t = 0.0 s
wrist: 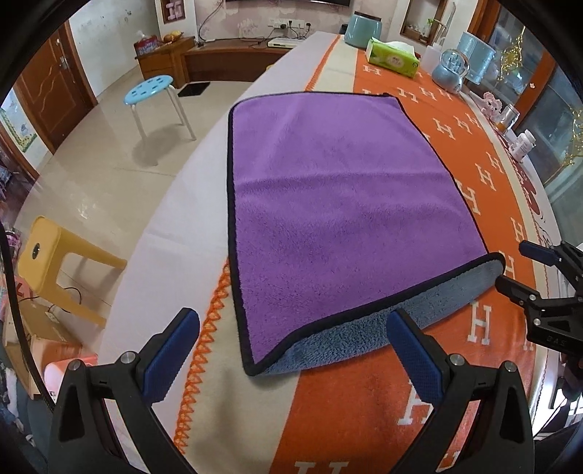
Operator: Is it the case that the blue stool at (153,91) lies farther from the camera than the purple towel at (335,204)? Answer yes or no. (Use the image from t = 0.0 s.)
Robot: Yes.
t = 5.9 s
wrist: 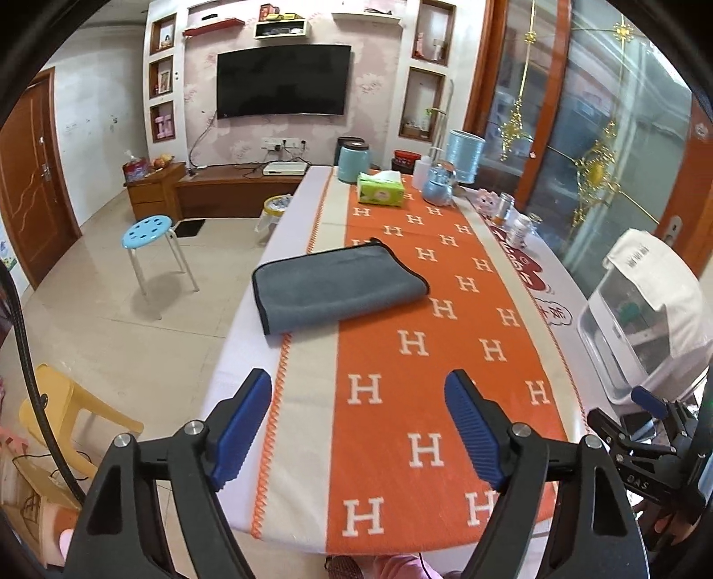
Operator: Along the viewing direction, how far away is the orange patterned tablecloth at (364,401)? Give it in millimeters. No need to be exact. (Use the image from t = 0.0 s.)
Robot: 140 millimetres.
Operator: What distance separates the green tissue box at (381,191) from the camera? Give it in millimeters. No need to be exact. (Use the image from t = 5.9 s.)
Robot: 751 millimetres.
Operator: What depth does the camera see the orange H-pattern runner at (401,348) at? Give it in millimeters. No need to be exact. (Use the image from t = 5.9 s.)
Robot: 418 millimetres.
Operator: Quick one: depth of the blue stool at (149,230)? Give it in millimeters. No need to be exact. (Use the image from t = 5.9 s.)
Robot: 1100 millimetres.
